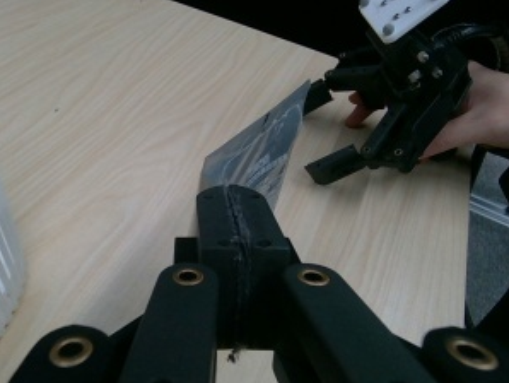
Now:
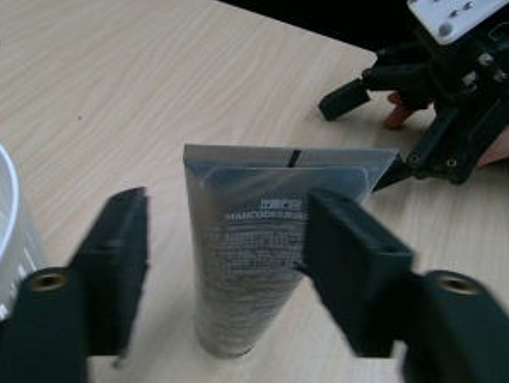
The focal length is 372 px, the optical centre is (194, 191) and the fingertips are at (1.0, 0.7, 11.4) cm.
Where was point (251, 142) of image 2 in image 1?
[219, 136]
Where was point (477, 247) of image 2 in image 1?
[424, 232]
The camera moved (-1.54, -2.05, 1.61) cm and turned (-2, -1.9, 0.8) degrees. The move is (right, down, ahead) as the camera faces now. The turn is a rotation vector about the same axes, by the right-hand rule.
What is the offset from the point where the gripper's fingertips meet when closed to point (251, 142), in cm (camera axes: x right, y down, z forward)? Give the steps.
Match in image 1: (219, 136)
Lens distortion: small
With the camera's turn undone = (219, 136) rotated by (2, 1.9, -0.8) degrees = (231, 122)
Parallax in x = 231 - 251 = -20 px
Pixels from centre = 231 - 194 = 37 px
Depth = (focal length * move right - pixels from centre * move ahead) / parallax = (372 * (-1.54) - 37 * 1.61) / (-20) = (-572.88 - 59.57) / (-20) = -632.45 / (-20) = 31.6 cm
Right of the camera = (x - centre x) * depth / focal length = (251 - 194) * 31.6 / 372 = 4.8 cm
Down from the camera = (y - centre y) * depth / focal length = (142 - 191) * 31.6 / 372 = -4.2 cm
Offset = (right, down, depth) - fingertips = (4.8, -4.2, 31.6) - (1.0, 0.7, 11.4) = (3.8, -4.9, 20.2) cm
Would the fingertips close on that exact spot? no
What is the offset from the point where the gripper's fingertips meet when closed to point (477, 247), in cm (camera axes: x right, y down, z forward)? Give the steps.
Match in image 1: (424, 232)
Lens distortion: small
With the camera's turn undone = (424, 232) rotated by (2, 1.9, -0.8) degrees = (441, 216)
Parallax in x = 441 - 477 = -36 px
Pixels from centre = 441 - 194 = 247 px
Depth = (focal length * move right - pixels from centre * move ahead) / parallax = (372 * (-1.54) - 247 * 1.61) / (-36) = (-572.88 - 397.67) / (-36) = -970.55 / (-36) = 27.0 cm
Right of the camera ≈ 20.7 cm
Down from the camera ≈ 4.1 cm
Offset = (right, down, depth) - fingertips = (20.7, 4.1, 27.0) - (1.0, 0.7, 11.4) = (19.7, 3.4, 15.6) cm
Would the fingertips close on that exact spot? no
